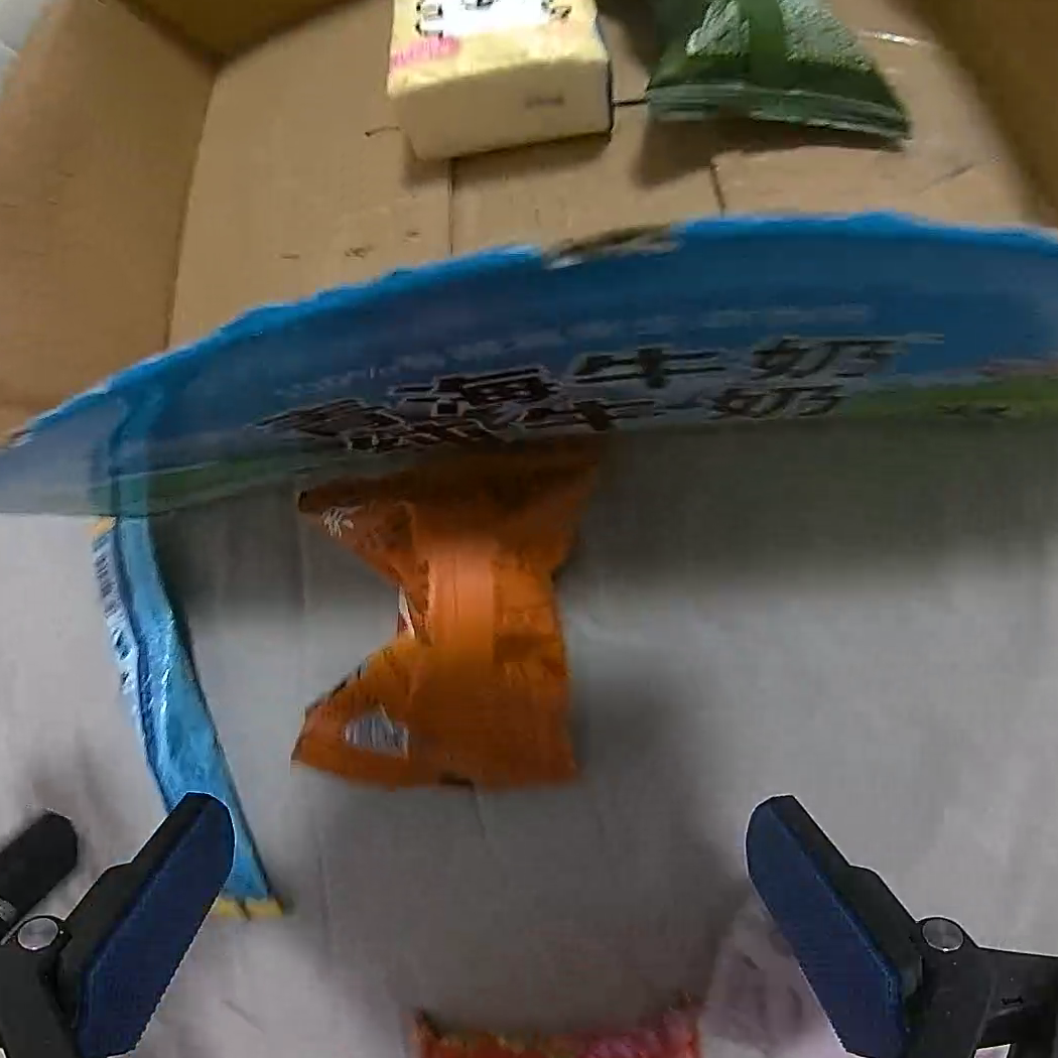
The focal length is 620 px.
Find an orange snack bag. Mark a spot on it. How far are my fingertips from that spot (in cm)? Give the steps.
Where the fingertips would meet: at (494, 793), depth: about 12.9 cm
Orange snack bag: at (468, 699), depth: about 14.6 cm
Forward = object depth - fingertip depth = 14.6 - 12.9 = 1.7 cm
Right of the fingertips: about -0.6 cm
Down from the fingertips: about -1.8 cm
Straight-line distance = sqrt(forward^2 + right^2 + down^2) = sqrt(1.7^2 + (-0.6)^2 + (-1.8)^2) = 2.5 cm
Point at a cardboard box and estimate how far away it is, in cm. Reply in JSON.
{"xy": [192, 157], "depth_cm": 19.0}
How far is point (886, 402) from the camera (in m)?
0.112
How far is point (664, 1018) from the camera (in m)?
0.162
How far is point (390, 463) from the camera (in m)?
0.157
